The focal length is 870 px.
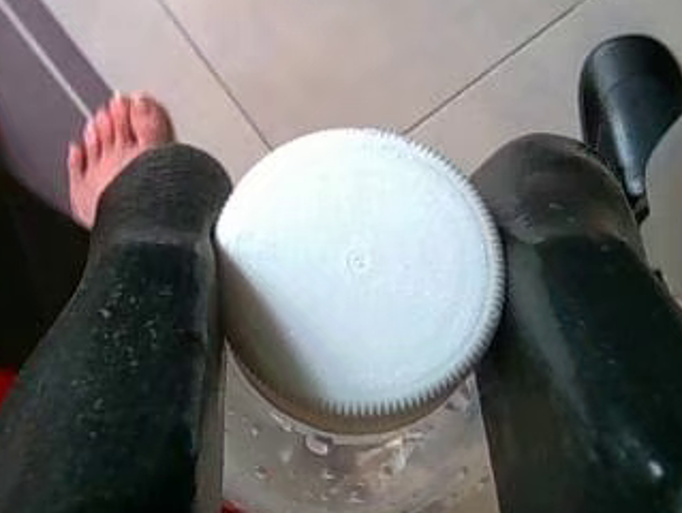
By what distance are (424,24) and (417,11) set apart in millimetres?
11

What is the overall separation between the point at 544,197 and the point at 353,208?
0.061 feet

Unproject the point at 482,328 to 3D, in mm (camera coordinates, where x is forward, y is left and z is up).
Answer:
(79, -12, -6)

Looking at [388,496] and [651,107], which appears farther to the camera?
[651,107]

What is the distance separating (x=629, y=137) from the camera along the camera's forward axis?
0.585 meters

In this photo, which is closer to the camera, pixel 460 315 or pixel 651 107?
pixel 460 315

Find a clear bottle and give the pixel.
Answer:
(355, 274)

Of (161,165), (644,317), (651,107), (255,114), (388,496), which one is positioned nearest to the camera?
(644,317)

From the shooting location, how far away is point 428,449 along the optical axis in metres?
0.117

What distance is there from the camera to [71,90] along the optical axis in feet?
2.345

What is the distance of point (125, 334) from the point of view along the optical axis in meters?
0.064

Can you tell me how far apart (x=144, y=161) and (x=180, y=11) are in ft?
2.013

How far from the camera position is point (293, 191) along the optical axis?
0.084 m

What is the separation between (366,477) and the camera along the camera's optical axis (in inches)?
4.72

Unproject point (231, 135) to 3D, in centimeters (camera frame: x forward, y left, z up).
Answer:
(69.1, 8.9, 9.8)

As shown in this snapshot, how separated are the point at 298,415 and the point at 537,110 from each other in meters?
0.583

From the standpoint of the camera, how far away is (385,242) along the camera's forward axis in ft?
0.268

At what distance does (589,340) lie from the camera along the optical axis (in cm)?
6.8
